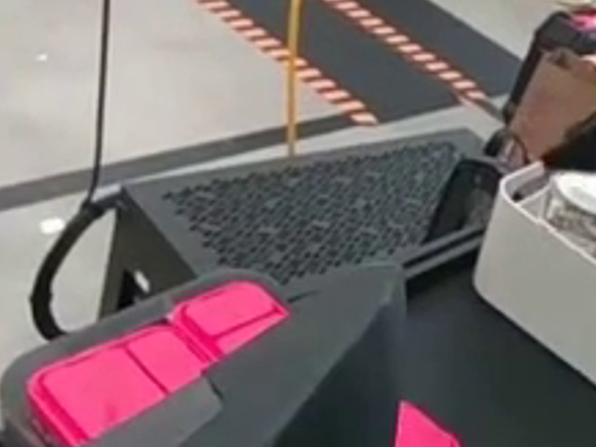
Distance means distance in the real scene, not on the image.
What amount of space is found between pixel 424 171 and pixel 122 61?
1451 millimetres

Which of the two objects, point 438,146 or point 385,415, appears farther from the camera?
point 438,146

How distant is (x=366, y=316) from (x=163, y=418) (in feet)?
0.082

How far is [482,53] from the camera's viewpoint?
3.261 meters

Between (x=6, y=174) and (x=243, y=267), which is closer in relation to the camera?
(x=243, y=267)

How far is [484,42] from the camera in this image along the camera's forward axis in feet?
11.082

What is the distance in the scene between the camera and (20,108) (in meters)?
2.233

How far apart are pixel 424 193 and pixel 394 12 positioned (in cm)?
225.9

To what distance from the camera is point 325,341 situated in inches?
3.33

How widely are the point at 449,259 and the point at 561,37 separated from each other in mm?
2092

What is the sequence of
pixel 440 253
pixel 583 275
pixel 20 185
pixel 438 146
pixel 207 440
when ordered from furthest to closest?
1. pixel 20 185
2. pixel 438 146
3. pixel 440 253
4. pixel 583 275
5. pixel 207 440

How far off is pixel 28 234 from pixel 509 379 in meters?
1.483

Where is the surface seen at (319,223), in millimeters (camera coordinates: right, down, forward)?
(32, -1, 1127)

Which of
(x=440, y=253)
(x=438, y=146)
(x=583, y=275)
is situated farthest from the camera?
(x=438, y=146)

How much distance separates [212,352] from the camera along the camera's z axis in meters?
0.395

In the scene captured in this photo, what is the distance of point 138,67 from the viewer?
8.324ft

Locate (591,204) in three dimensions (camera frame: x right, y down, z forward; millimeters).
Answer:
(186, -11, 545)

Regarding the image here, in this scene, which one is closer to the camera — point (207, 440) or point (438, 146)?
point (207, 440)

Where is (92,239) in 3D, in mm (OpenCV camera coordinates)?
(-361, 26, 1758)

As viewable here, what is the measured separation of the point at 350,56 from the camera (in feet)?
9.709

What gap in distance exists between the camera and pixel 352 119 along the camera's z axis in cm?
261.0

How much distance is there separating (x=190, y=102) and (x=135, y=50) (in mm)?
291

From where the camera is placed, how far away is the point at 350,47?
299.9 cm
